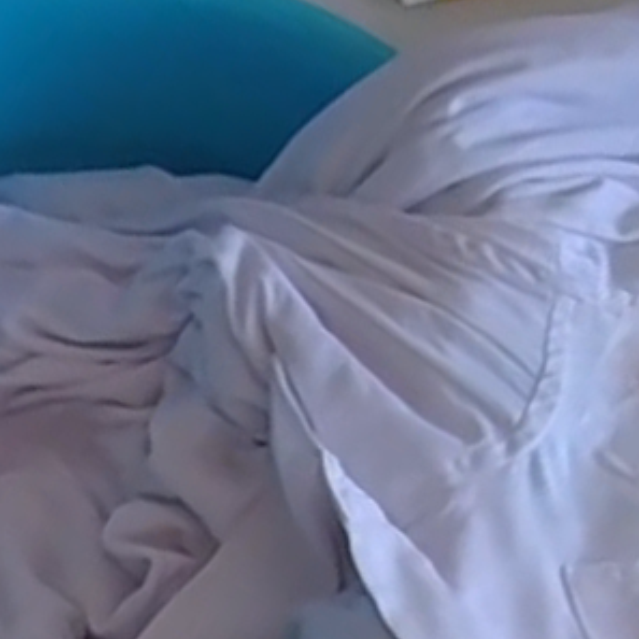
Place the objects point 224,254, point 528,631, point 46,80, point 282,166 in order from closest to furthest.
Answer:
point 528,631 < point 224,254 < point 282,166 < point 46,80

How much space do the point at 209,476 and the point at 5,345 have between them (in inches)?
3.60

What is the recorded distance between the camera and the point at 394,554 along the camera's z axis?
33.3 centimetres

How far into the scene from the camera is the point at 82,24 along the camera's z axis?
513 millimetres

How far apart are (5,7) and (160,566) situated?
9.62 inches

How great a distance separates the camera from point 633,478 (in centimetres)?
37.8

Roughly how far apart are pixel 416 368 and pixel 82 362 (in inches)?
5.09

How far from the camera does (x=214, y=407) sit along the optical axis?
1.340 feet

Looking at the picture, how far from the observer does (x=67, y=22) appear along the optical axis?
511 millimetres

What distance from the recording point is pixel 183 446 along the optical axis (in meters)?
0.410

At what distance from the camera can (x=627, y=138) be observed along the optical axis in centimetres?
44.2

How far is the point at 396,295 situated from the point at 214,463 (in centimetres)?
8.3

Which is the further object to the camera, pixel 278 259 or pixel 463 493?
pixel 278 259

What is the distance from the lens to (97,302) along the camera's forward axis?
448 millimetres

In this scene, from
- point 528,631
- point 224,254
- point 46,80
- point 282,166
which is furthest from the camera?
point 46,80

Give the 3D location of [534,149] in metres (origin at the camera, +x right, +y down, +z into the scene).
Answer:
(0.075, -0.059, 0.428)

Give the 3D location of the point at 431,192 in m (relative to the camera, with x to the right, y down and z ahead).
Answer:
(0.039, -0.044, 0.425)

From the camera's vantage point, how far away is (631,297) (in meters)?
0.414

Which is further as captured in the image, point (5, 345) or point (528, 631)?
point (5, 345)

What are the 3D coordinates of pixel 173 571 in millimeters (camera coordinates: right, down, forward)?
(-47, 81, 392)

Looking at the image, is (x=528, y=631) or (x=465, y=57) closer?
(x=528, y=631)

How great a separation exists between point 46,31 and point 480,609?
309 mm

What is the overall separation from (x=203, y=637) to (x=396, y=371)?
3.95 inches
